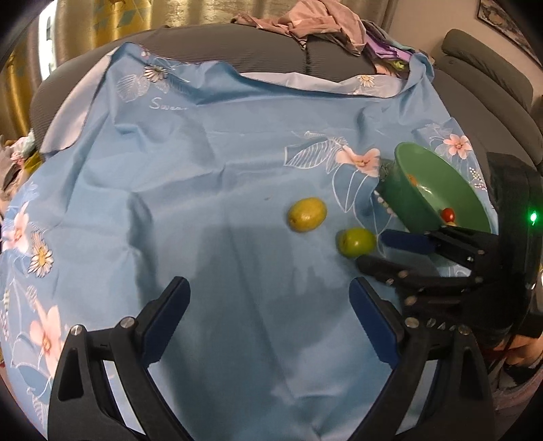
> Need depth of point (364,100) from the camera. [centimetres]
49.6cm, roughly.
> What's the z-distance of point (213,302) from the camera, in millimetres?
170mm or so.
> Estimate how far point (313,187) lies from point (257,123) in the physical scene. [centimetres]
Looks like 17.7cm.
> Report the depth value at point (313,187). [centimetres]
Point (313,187) sits about 26.8cm away.
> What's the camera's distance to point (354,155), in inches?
It's 12.7in away.
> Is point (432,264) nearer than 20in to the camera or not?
yes
